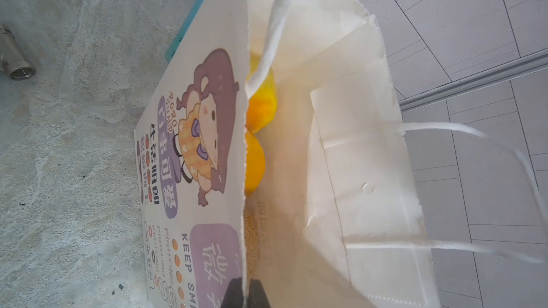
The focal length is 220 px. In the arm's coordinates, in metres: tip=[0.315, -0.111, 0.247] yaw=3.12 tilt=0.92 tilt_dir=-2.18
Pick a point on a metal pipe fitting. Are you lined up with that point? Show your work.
Metal pipe fitting: pixel (0, 54)
Spot straight below the gripper: (210, 274)
Offset right in the picture ≈ -0.145 m
Offset up in the picture ≈ 0.183 m
Picture right, in the arm's axes = (cos(yaw), sin(yaw)) = (cos(3.12), sin(3.12)) = (-1.000, 0.022)
Picture up, in the arm's axes = (-sin(yaw), cos(yaw)) = (-0.022, -1.000)
Move = offset right × picture right + offset up × picture up = -0.145 × (-1.000, 0.022) + 0.183 × (-0.022, -1.000) = (0.141, -0.186) m
New position = tip + move = (0.315, -0.111) + (0.141, -0.186) = (0.456, -0.297) m
Distance to move = √(0.141² + (-0.186)²) = 0.233 m
Lined up (within 0.02 m)? 0.233 ≥ 0.02, so no
